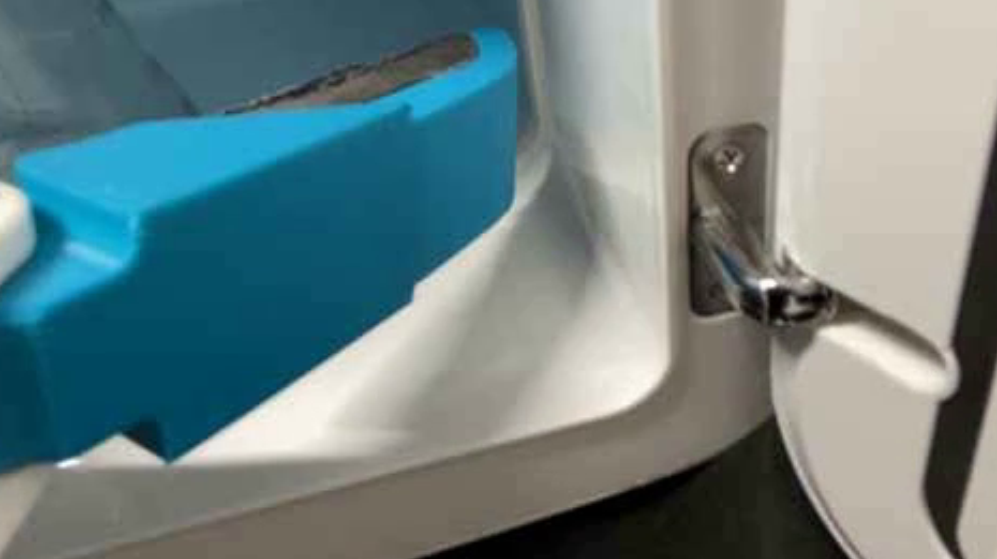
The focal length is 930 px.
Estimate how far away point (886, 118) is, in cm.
10.6
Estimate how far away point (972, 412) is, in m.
0.113
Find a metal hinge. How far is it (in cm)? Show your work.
Position in the image: (734, 273)
Edge pixels: (763, 127), (763, 322)
Apparent size = 322 − 127 = 195 px
Real size ≈ 2.7 cm
Depth = focal length × real size / apparent size = 930 × 2.7 / 195 = 12.9 cm
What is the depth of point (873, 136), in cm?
10.9
